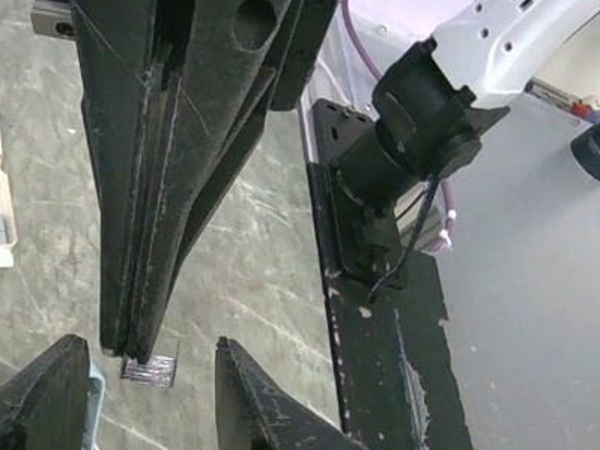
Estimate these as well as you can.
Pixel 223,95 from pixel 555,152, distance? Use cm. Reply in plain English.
Pixel 555,152 lies at a distance from pixel 223,95 of about 83.1cm.
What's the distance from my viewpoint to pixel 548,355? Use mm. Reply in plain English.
From the lens, pixel 548,355 is about 637mm away.
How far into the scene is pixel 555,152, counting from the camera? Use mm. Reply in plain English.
The distance from the camera to pixel 555,152 is 890mm.
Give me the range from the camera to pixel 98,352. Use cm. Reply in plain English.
Measured from the camera, pixel 98,352 is 38.1cm away.
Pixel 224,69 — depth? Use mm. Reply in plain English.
The z-distance from the camera to pixel 224,69 is 127mm.
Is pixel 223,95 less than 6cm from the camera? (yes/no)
No
